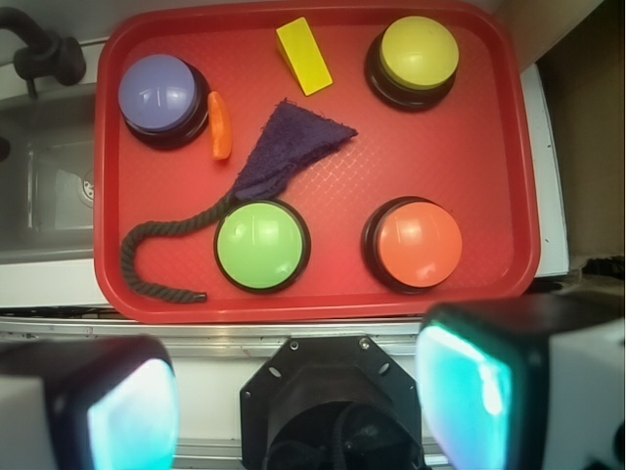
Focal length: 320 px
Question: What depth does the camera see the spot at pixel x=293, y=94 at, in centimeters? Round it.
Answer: Approx. 31 centimeters

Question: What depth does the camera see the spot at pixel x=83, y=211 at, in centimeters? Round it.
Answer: Approx. 32 centimeters

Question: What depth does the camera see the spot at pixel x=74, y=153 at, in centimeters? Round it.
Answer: Approx. 32 centimeters

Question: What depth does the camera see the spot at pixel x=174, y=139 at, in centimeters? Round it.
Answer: Approx. 30 centimeters

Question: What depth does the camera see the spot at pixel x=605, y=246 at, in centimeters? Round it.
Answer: Approx. 29 centimeters

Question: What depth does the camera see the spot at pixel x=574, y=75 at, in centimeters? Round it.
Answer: Approx. 31 centimeters

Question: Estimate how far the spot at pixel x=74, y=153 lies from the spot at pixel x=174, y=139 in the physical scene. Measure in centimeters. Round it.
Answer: Approx. 12 centimeters

